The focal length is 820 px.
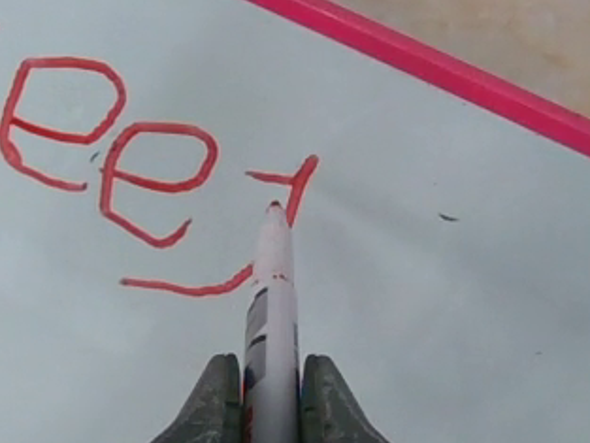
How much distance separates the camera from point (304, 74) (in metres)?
0.187

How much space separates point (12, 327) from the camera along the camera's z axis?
0.893 ft

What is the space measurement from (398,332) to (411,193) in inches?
1.70

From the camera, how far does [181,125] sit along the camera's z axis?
206mm

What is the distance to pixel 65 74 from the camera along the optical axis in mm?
211

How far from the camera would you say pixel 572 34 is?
42.4 cm

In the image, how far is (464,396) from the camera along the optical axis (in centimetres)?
22.1

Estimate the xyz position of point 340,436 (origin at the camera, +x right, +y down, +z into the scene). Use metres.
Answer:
(0.005, 0.026, 0.096)

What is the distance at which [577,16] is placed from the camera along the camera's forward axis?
42.6 cm

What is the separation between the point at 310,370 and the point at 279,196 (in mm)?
89

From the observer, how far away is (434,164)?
7.38 inches

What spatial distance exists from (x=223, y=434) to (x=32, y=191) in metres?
0.159

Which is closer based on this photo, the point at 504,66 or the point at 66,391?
the point at 66,391

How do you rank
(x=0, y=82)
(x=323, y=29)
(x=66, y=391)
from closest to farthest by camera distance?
(x=323, y=29) < (x=0, y=82) < (x=66, y=391)

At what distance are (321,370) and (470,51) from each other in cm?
33.0

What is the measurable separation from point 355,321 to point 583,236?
0.065 meters

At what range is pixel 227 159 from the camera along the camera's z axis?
0.679 ft

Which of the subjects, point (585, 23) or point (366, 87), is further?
point (585, 23)

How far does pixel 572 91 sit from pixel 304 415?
0.352m

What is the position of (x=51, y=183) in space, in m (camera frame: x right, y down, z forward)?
(-0.069, -0.010, 0.232)

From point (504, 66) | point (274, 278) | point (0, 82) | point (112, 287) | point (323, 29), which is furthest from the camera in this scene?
point (504, 66)

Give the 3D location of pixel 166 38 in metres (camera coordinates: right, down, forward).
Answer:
(-0.030, -0.043, 0.195)

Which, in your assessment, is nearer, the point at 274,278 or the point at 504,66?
the point at 274,278
